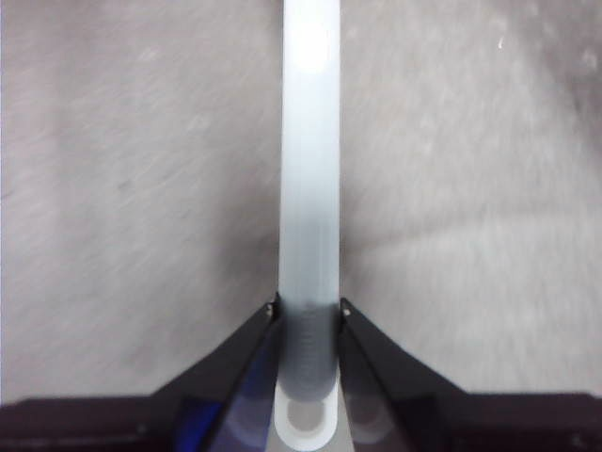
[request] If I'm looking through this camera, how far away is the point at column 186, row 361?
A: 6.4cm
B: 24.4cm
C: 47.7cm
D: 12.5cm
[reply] B: 24.4cm
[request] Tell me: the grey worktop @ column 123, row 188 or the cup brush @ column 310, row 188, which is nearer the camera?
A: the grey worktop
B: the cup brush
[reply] B: the cup brush
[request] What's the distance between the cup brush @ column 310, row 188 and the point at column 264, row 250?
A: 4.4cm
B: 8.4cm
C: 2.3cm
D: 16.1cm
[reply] D: 16.1cm
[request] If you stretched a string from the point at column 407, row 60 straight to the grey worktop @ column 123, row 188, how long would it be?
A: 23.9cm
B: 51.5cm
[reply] A: 23.9cm
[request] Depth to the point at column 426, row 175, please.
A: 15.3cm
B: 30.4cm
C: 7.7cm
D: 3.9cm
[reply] B: 30.4cm
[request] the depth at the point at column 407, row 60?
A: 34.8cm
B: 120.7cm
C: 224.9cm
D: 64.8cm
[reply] A: 34.8cm
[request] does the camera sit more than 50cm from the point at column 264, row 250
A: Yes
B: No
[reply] B: No
